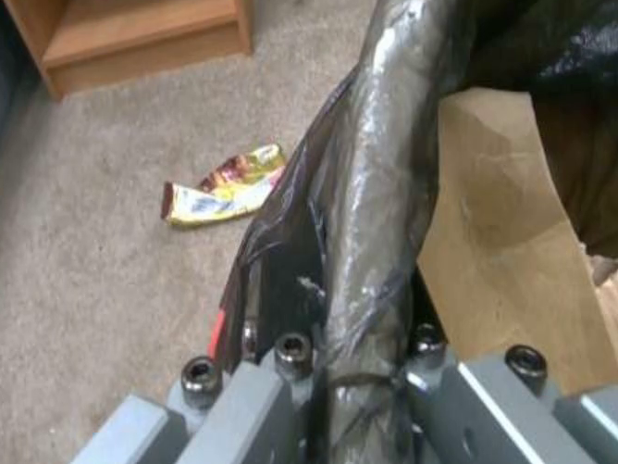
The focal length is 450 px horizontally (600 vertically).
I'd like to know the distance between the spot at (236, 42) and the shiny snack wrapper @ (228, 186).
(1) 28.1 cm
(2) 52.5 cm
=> 1
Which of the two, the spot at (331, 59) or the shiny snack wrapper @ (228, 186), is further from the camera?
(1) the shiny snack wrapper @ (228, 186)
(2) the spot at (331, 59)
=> 2
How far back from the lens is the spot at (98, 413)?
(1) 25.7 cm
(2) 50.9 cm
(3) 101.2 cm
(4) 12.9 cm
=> 2
